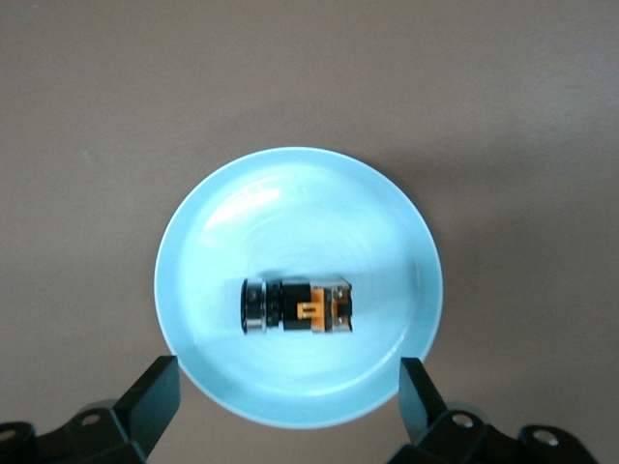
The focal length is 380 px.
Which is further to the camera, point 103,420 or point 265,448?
point 265,448

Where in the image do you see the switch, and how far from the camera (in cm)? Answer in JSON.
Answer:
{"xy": [296, 305], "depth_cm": 22.3}

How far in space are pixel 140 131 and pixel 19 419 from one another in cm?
23.6

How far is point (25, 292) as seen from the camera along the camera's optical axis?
0.882 feet

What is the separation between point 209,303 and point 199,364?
43 mm

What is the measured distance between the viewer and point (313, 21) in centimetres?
23.7

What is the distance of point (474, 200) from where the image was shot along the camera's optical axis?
0.808ft

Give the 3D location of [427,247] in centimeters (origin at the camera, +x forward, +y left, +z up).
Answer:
(23.6, -7.3, -0.7)

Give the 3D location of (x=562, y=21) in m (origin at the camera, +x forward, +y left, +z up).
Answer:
(0.230, -0.154, 0.133)

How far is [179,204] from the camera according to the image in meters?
0.256

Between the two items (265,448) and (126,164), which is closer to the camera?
(126,164)

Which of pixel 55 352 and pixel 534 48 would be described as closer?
pixel 534 48

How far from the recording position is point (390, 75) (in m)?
0.239

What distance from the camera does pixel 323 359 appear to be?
0.260 metres

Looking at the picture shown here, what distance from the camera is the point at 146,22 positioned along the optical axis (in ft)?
0.793

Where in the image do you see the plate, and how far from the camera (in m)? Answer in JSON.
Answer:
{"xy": [289, 193], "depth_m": 0.244}

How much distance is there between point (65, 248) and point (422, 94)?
0.266m

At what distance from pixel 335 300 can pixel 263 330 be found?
47 mm

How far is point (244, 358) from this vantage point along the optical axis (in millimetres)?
262
